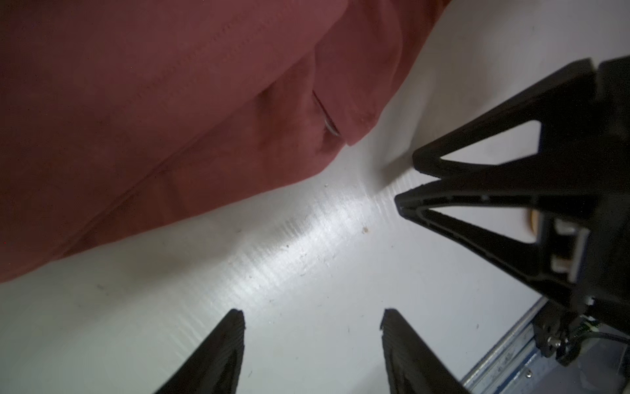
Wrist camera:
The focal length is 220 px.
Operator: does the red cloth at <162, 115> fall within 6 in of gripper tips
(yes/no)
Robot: Yes
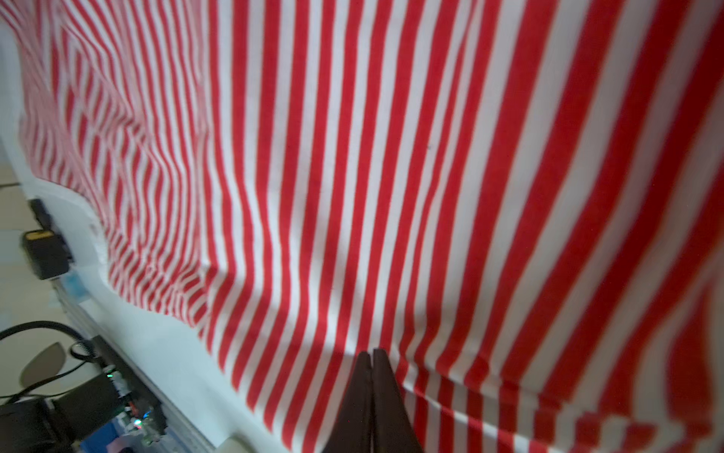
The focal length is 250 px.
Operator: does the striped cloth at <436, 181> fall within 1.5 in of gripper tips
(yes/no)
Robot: No
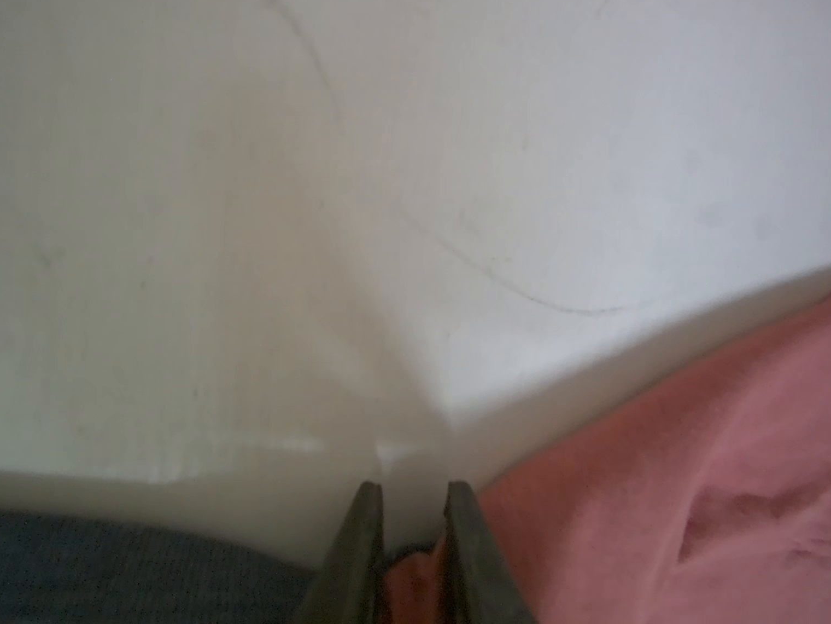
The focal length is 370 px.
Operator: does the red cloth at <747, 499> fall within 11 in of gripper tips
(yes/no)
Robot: Yes
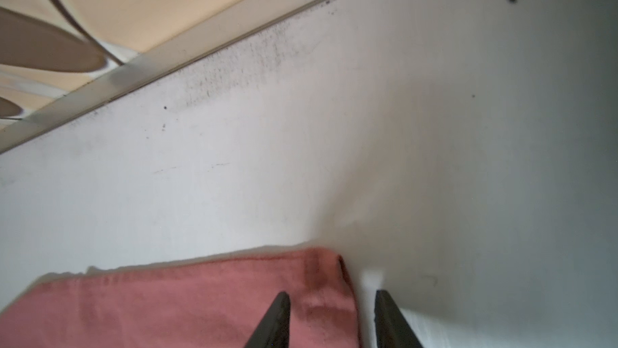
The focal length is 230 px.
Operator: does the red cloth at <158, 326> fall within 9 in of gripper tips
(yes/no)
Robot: Yes
